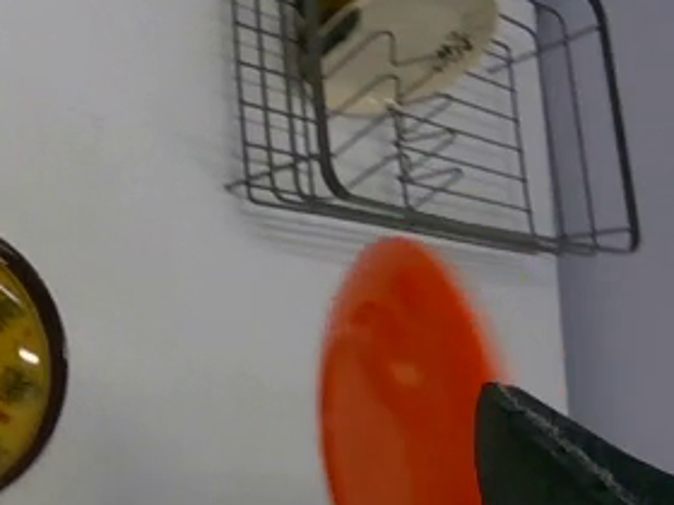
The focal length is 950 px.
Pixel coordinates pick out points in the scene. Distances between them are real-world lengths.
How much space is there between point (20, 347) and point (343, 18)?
31.5 cm

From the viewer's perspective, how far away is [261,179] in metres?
0.68

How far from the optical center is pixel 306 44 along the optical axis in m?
0.67

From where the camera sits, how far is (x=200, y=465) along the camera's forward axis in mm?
586

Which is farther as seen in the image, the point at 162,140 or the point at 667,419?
the point at 667,419

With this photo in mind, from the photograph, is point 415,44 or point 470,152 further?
point 470,152

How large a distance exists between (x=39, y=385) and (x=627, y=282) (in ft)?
2.13

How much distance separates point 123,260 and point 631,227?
0.51 m

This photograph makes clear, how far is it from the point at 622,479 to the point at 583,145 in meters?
0.96

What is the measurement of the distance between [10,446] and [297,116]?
331 millimetres

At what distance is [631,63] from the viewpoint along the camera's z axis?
101.1cm

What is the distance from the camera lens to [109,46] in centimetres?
60.1

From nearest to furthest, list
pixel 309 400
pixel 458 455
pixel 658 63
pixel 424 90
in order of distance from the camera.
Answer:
pixel 458 455, pixel 309 400, pixel 424 90, pixel 658 63

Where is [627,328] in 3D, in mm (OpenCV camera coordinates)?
(285, 76, 960)

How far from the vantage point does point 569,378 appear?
99.0cm

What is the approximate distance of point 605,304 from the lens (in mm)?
979

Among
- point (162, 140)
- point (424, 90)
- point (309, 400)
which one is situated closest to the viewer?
point (162, 140)

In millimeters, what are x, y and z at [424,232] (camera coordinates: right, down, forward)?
(72, -17, 806)

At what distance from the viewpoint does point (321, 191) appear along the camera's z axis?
28.51 inches

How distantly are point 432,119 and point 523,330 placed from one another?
21.5 cm

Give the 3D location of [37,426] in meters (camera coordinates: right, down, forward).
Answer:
(-0.162, 0.094, 0.496)

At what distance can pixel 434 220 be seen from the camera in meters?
0.79
